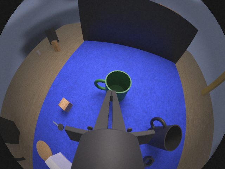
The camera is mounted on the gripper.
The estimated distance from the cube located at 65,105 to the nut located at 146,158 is thirty-two centimetres.
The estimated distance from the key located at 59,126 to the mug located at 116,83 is twenty-six centimetres.
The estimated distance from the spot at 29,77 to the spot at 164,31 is two hundred eighty-six centimetres.
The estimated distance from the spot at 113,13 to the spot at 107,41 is nineteen centimetres.
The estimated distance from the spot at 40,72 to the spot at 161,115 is two hundred forty-one centimetres.
